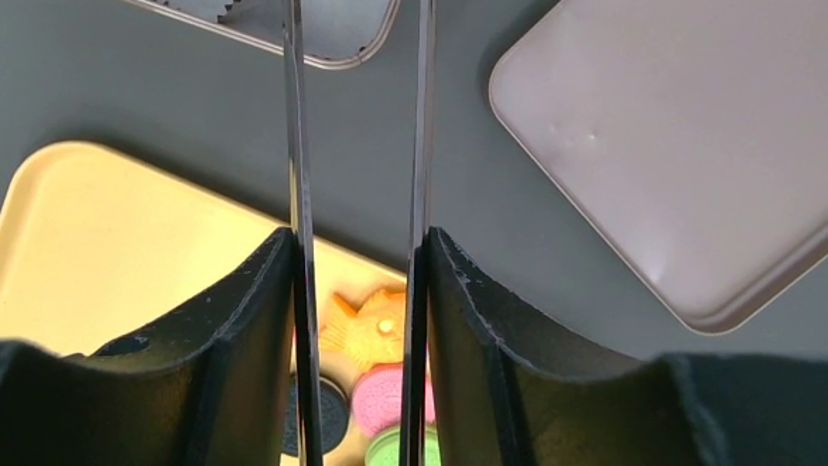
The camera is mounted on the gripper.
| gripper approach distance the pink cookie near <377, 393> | 1.2 cm |
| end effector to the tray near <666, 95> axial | 11.8 cm |
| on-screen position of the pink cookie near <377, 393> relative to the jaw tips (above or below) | Below |
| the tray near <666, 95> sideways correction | Right: 14.6 cm |
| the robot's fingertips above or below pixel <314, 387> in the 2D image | Above |
